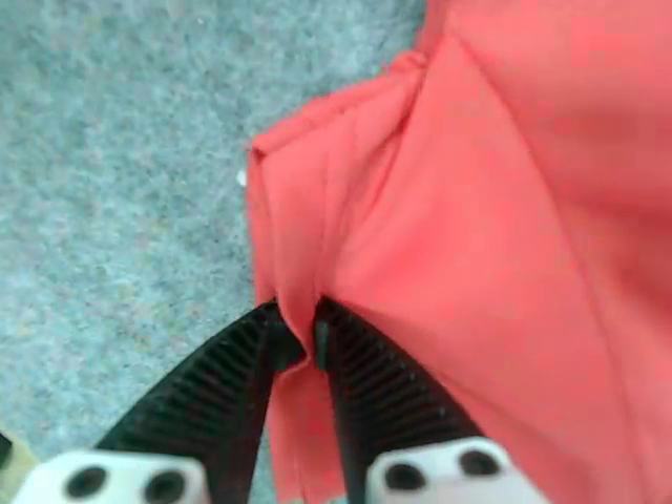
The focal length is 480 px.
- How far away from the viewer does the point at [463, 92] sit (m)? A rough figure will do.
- 0.09 m
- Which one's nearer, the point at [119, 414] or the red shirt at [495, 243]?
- The red shirt at [495, 243]
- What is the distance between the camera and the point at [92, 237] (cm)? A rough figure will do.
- 11 cm
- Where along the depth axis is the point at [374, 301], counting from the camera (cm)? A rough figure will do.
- 11 cm
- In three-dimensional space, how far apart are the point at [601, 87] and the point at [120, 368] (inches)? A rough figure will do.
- 5 in
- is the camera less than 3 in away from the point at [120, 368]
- No
